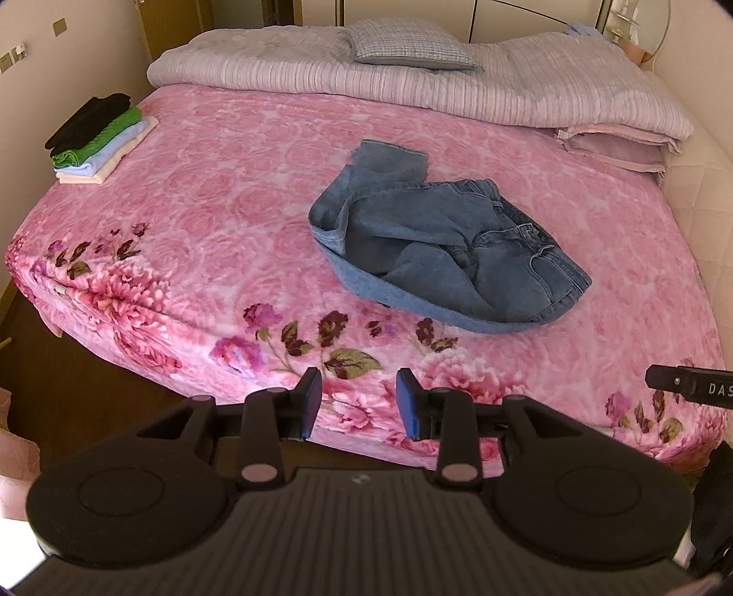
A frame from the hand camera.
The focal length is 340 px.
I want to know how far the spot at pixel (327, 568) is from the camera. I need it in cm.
It's about 3.8 cm away.
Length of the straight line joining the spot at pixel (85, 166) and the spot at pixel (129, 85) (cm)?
Close to 160.3 cm.
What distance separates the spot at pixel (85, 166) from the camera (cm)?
65.1 cm, roughly.
